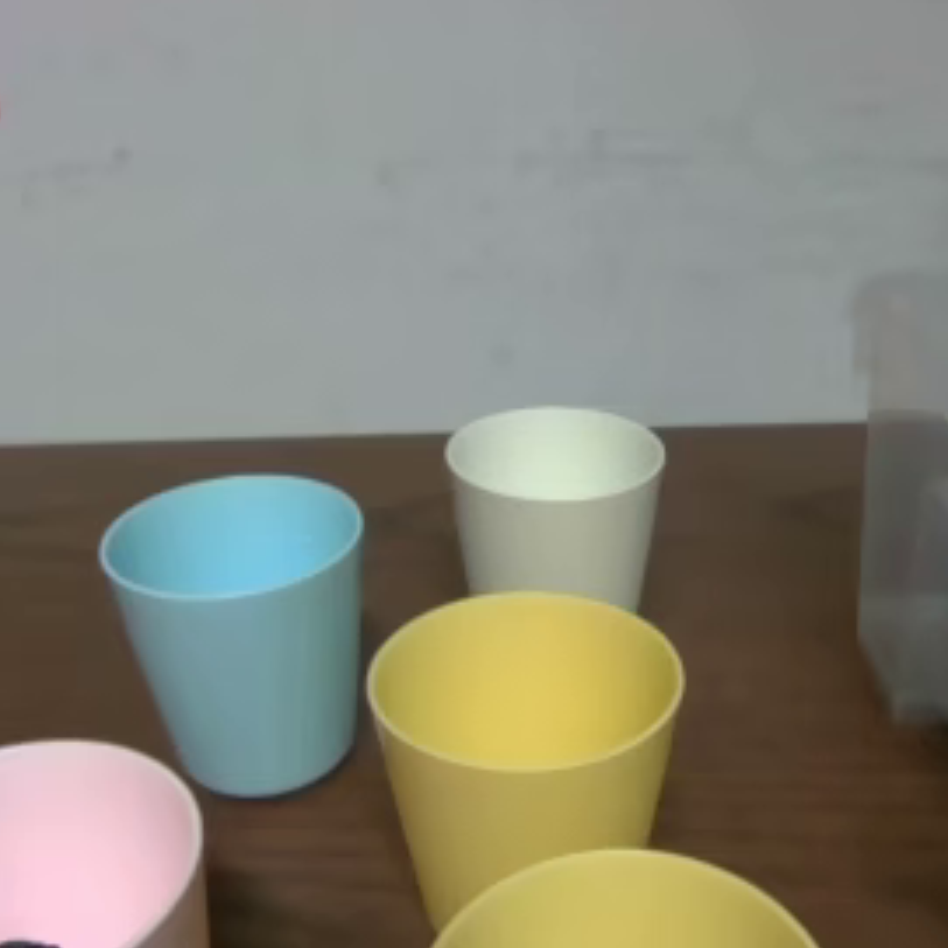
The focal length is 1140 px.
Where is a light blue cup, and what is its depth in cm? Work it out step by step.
Position in the image: (236, 554)
Edge pixels: (232, 477), (232, 795)
Span in the image = 795 − 477 = 318 px
True span ≈ 10.0 cm
Distance from the camera = focal length × true span ÷ span in the image = 1140 × 10.0 ÷ 318 = 35.8 cm
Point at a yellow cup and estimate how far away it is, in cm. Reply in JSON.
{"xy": [522, 683], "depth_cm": 31.8}
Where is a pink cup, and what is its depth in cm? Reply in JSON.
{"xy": [40, 841], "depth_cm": 25.9}
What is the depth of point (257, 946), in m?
0.309
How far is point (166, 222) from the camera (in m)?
0.533
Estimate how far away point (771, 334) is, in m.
0.589
